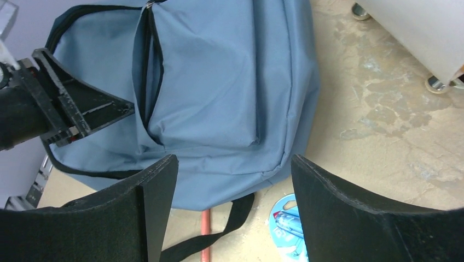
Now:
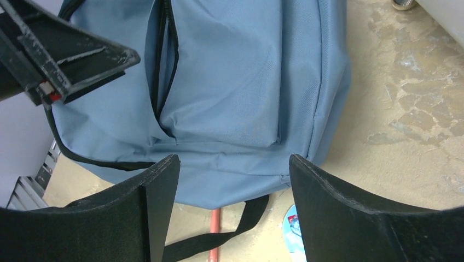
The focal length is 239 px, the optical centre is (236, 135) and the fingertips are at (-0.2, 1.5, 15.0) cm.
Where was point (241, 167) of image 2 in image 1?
[226, 168]
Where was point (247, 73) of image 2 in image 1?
[226, 81]
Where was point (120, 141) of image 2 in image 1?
[111, 151]
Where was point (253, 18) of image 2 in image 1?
[229, 32]
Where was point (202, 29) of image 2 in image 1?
[184, 43]
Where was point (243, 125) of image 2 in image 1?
[225, 128]
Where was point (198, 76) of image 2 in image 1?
[182, 86]
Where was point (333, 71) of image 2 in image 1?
[301, 75]
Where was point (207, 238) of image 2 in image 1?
[198, 240]
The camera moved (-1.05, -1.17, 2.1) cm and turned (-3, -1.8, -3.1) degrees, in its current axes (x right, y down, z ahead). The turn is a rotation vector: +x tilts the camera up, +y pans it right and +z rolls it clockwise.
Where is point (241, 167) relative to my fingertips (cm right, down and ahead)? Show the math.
In image 1: (226, 168)
Lens distortion: small
Corrected for the turn = (226, 168) rotated by (3, 1.8, 3.1) degrees = (232, 155)
Shift in y = 155 - 167 = -12 px
Pixels from centre = 155 - 135 = 20 px
Depth = (focal length * move down - pixels from centre * move ahead) / shift = (239 * (-1.17) - 20 * 2.1) / (-12) = (-279.63 - 42) / (-12) = -321.63 / (-12) = 26.8 cm
Right of the camera = (x - centre x) * depth / focal length = (241 - 236) * 26.8 / 239 = 0.6 cm
Down from the camera = (y - centre y) * depth / focal length = (167 - 135) * 26.8 / 239 = 3.6 cm
Offset = (right, down, depth) - fingertips = (0.6, 3.6, 26.8) - (-0.2, 1.5, 15.0) = (0.8, 2.1, 11.8) cm
Would the fingertips close on that exact spot? no
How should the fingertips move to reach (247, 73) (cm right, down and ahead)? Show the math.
In image 1: (226, 81)
Lens distortion: small
Corrected for the turn = (226, 81) rotated by (3, 1.8, 3.1) degrees = (237, 67)
Shift in x = 237 - 247 = -10 px
Pixels from centre = 237 - 236 = 1 px
Depth = (focal length * move right - pixels from centre * move ahead) / shift = (239 * (-1.05) - 1 * 2.1) / (-10) = (-250.95 - 2.1) / (-10) = -253.05 / (-10) = 25.3 cm
Right of the camera = (x - centre x) * depth / focal length = (247 - 236) * 25.3 / 239 = 1.2 cm
Down from the camera = (y - centre y) * depth / focal length = (73 - 135) * 25.3 / 239 = -6.6 cm
Offset = (right, down, depth) - fingertips = (1.2, -6.6, 25.3) - (-0.2, 1.5, 15.0) = (1.4, -8.1, 10.3) cm
Would the fingertips close on that exact spot? no
